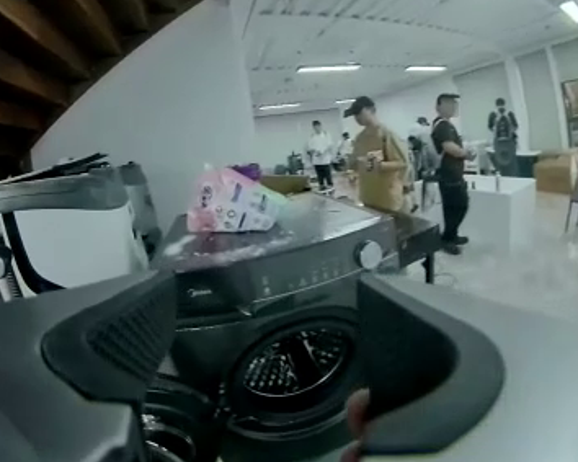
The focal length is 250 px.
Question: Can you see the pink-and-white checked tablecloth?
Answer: no

Question: How much farther from the camera is the spot at pixel (126, 15) than the spot at pixel (245, 368)?
Answer: Looks like 34.2cm.

Question: Range to the spot at pixel (444, 255)?
Answer: Somewhere near 254.5cm.

Question: Locate the stair underside and estimate the distance from the camera (centimetres).
Answer: (59, 7), 53.7cm

